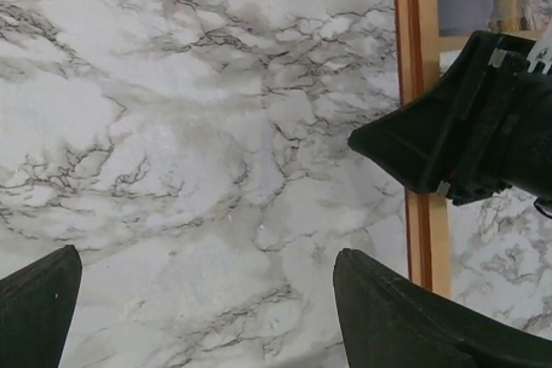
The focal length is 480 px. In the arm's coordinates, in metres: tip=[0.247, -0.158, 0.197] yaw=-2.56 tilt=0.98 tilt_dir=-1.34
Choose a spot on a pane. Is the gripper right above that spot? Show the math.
Pane: pixel (162, 74)
Going straight down, the gripper lands at: (95, 235)
Gap right in the picture ≈ 0.046 m
Gap up in the picture ≈ 0.111 m
Picture right, in the arm's axes = (cos(yaw), sin(yaw)) = (cos(-2.56), sin(-2.56)) = (-0.836, -0.549)
Picture up, in the arm's axes = (-sin(yaw), cos(yaw)) = (0.549, -0.836)
Move = gap right * picture right + gap up * picture up = 0.046 * (-0.836, -0.549) + 0.111 * (0.549, -0.836) = (0.022, -0.118) m
Target = tip + move = (0.247, -0.158) + (0.022, -0.118) = (0.269, -0.276) m
Length of the move = sqrt(0.022^2 + (-0.118)^2) = 0.120 m
Lined up (within 0.02 m)? 0.120 >= 0.02, so no
